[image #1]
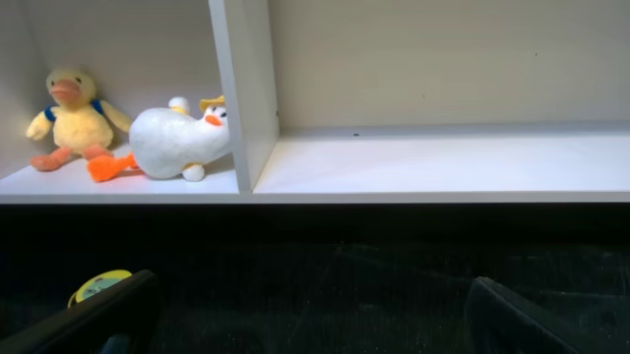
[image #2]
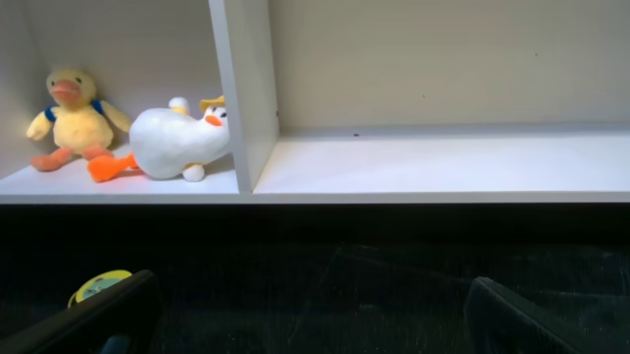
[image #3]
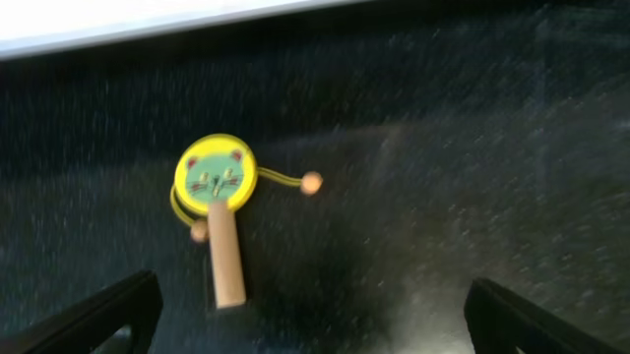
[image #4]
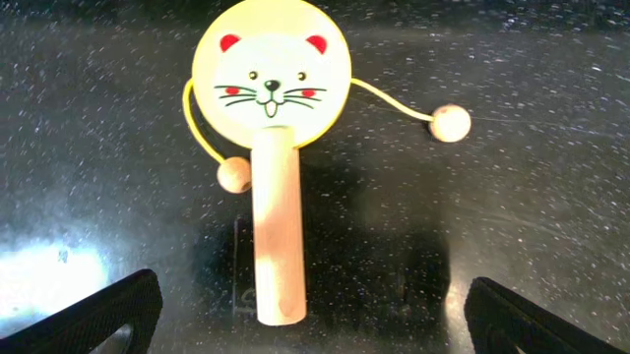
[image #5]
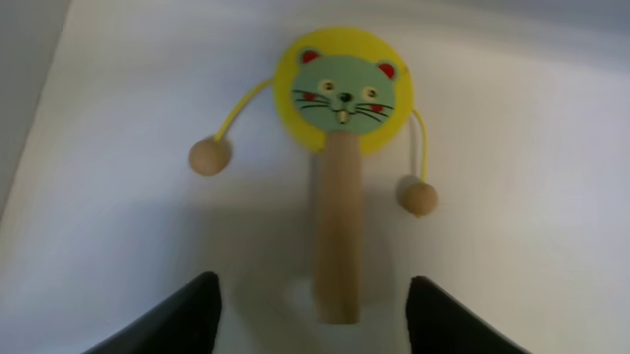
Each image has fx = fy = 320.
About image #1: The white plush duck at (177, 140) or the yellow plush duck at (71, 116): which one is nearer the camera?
the white plush duck
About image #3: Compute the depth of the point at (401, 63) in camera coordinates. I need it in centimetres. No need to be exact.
22 centimeters
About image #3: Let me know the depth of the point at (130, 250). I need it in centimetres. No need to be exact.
20 centimeters
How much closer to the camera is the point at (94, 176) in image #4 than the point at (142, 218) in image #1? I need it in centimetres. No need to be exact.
29 centimeters
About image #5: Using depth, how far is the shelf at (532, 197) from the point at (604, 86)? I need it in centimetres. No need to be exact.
8 centimeters
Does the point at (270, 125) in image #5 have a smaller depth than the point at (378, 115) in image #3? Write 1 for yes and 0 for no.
1
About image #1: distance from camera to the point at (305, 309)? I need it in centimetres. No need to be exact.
29 centimeters
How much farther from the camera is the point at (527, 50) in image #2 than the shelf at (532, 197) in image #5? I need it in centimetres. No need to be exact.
27 centimeters
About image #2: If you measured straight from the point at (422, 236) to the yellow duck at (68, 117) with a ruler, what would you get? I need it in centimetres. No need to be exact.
48 centimeters
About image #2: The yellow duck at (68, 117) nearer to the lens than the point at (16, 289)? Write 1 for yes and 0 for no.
0
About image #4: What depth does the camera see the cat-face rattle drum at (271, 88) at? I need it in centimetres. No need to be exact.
10 centimeters
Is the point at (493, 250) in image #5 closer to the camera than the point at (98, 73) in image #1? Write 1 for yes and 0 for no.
1
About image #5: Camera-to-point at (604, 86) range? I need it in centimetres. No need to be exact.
18 centimeters
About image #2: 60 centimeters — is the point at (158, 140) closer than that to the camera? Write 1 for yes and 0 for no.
1
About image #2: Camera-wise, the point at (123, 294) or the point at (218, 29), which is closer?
the point at (123, 294)
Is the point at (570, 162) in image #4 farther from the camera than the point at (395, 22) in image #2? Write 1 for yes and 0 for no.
0
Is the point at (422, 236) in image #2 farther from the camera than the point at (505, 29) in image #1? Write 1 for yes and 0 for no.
0
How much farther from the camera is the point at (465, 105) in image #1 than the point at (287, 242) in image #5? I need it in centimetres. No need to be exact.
33 centimeters
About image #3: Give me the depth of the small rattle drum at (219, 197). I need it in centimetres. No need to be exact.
20 centimeters
